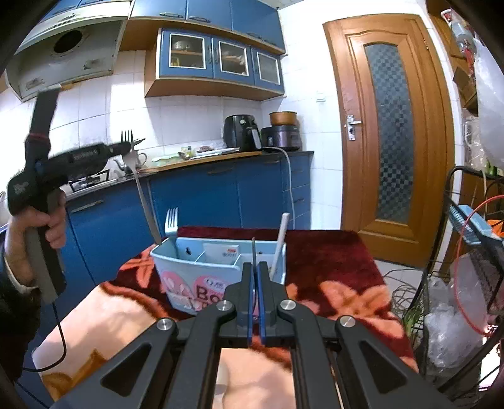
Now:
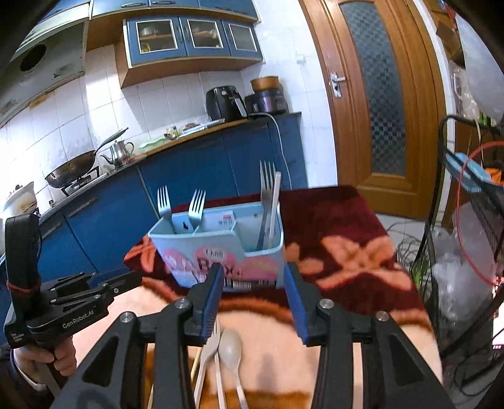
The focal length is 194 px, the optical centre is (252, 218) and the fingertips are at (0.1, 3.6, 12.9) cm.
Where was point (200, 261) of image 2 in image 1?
[199, 289]
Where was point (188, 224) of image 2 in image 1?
[191, 250]
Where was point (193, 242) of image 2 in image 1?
[195, 270]
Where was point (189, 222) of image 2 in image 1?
[193, 248]
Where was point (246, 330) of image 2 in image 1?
[236, 362]
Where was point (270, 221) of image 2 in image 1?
[273, 260]
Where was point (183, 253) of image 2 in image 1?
[182, 278]
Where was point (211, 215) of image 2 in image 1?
[217, 246]
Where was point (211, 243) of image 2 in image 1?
[213, 274]
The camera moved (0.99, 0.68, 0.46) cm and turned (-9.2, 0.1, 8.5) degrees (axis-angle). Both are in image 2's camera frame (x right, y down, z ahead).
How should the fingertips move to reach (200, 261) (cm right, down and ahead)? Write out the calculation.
Match in image 1: (199, 289)
Lens distortion: small
Corrected for the turn = (199, 289) rotated by (9.2, -0.1, -8.5) degrees = (209, 262)
Parallax in x = 209 - 200 = 9 px, too small to triangulate
Depth ~ 24.8 cm
Right of the camera ~ -6.9 cm
Down from the camera ~ 5.7 cm
Offset = (right, down, depth) - fingertips = (-6.9, 5.7, 24.8) - (0.1, 3.6, 12.9) = (-7.0, 2.1, 11.9) cm
Between the fingers? no
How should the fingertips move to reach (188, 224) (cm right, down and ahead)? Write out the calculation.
Match in image 1: (191, 250)
Lens distortion: small
Corrected for the turn = (191, 250) rotated by (9.2, -0.1, -8.5) degrees = (195, 227)
Parallax in x = 195 - 188 = 7 px, too small to triangulate
Depth ~ 29.7 cm
Right of the camera ~ -10.2 cm
Down from the camera ~ 1.0 cm
Offset = (right, down, depth) - fingertips = (-10.2, 1.0, 29.7) - (0.1, 3.6, 12.9) = (-10.3, -2.6, 16.8) cm
Between the fingers? no
